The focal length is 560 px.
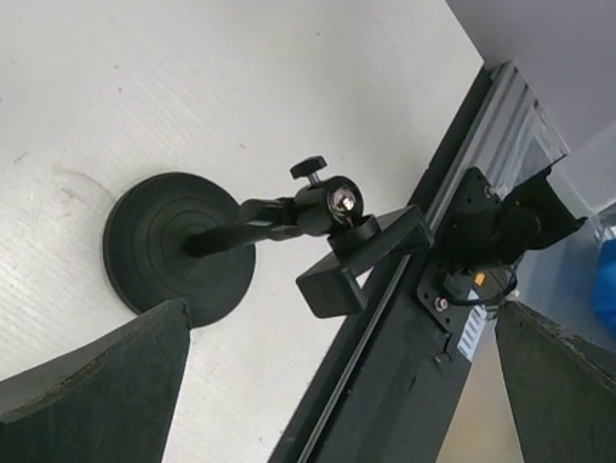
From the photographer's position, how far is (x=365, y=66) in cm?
57.1

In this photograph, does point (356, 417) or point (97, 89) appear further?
point (356, 417)

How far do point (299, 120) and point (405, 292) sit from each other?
0.192m

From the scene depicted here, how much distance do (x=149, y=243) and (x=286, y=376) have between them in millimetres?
155

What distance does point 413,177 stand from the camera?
590mm

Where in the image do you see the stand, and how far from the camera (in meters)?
(180, 247), 0.394 meters

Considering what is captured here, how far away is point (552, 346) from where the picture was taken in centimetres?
10.6

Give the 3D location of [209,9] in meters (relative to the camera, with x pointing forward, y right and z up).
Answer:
(0.464, -0.079, 0.180)

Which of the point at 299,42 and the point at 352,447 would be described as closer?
the point at 352,447

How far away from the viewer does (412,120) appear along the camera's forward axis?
60.4cm

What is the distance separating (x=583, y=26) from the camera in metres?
0.676

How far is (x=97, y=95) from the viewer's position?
0.395 m

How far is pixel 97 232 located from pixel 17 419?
31.9cm

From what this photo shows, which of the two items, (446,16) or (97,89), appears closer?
(97,89)

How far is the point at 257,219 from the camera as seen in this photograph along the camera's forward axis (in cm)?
28.2

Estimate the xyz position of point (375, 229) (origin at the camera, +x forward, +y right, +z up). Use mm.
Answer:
(274, 33, 1)

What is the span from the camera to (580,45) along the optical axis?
0.694 m

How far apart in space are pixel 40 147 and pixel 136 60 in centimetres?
9.8
